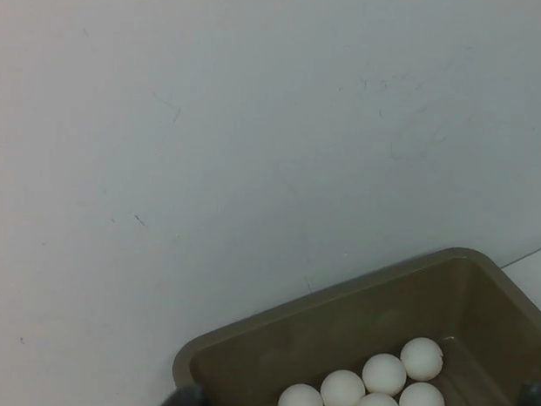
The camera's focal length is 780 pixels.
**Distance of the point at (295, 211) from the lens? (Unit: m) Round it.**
Along the camera's viewing axis, the point at (295, 211) is 0.63 meters out.

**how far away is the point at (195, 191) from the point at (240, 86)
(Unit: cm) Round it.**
distance from the point at (240, 86) to the point at (195, 191) is roughly 8 centimeters

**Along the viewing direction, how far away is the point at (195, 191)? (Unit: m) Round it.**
The distance from the camera to the point at (195, 191) is 0.57 meters.

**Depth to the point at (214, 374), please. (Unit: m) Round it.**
In camera coordinates, the point at (214, 374) has a depth of 0.66 meters.

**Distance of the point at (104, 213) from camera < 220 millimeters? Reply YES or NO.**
NO

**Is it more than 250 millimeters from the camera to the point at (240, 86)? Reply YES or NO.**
YES

